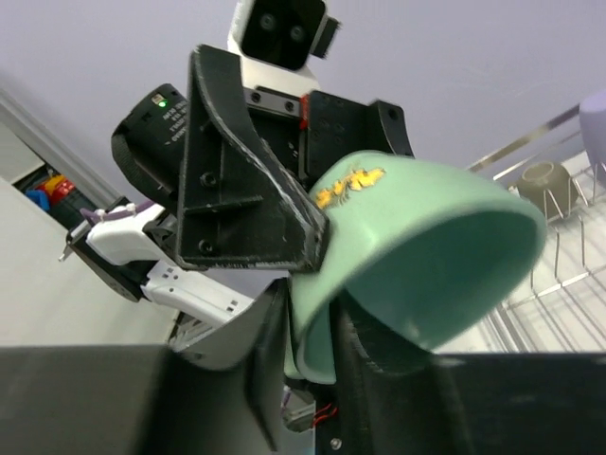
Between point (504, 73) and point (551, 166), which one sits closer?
point (551, 166)

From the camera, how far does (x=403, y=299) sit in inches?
6.70

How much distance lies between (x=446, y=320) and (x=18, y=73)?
2.442ft

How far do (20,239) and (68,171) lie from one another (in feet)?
4.781

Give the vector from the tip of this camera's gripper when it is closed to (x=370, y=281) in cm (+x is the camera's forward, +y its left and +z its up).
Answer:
(1.8, -2.8, -0.3)

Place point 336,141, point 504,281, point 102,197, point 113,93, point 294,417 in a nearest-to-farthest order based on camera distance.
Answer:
point 504,281, point 336,141, point 294,417, point 113,93, point 102,197

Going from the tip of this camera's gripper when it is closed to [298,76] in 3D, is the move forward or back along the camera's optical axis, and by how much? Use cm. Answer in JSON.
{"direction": "forward", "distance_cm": 6.4}

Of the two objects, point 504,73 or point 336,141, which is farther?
point 504,73

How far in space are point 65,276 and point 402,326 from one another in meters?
2.072

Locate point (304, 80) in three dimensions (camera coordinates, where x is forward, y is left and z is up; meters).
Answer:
(0.214, 0.004, 0.088)

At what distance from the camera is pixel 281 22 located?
0.199m

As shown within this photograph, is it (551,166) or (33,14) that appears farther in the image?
(33,14)

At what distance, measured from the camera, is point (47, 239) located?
1874 mm

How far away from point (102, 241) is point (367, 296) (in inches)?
16.02

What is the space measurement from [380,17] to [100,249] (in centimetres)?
49.6

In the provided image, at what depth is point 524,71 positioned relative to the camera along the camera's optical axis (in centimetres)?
55.7

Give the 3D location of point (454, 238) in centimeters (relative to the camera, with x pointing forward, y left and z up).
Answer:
(15.5, -6.0, -0.2)

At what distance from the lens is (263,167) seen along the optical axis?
0.428 ft

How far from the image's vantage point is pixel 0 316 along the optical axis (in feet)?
4.834

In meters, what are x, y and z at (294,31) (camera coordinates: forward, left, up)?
(0.204, 0.009, 0.111)

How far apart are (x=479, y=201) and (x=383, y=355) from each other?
0.171ft

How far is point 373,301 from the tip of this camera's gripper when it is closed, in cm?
3.8

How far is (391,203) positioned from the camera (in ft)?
0.346

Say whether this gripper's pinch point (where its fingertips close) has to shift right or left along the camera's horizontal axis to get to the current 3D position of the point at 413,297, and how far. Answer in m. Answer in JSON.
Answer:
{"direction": "right", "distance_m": 0.048}

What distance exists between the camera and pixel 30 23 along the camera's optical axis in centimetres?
55.2

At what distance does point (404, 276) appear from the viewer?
0.170 metres

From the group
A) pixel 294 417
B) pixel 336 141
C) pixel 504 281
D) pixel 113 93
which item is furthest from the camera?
pixel 113 93
